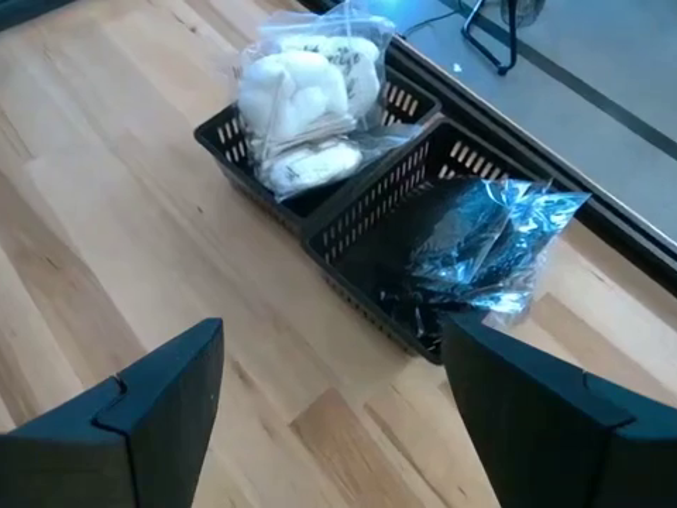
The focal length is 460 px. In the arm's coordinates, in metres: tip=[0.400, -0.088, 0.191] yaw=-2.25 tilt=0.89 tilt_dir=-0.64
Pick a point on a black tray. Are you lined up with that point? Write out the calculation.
Black tray: pixel (412, 106)
Where the gripper would land, going straight down: (329, 447)
Error right in the image ≈ 0.073 m
Error up in the image ≈ 0.247 m
Image right, in the arm's axes = (cos(yaw), sin(yaw)) = (cos(-2.25), sin(-2.25)) = (-0.628, -0.778)
Image up, in the arm's axes = (-sin(yaw), cos(yaw)) = (0.778, -0.628)
Move = error right · image right + error up · image up = 0.073 · (-0.628, -0.778) + 0.247 · (0.778, -0.628) = (0.146, -0.212) m
Target = tip + move = (0.400, -0.088) + (0.146, -0.212) = (0.546, -0.300) m
Distance to move = √(0.146² + (-0.212)²) = 0.257 m
Lined up (within 0.02 m)? 0.257 ≥ 0.02, so no
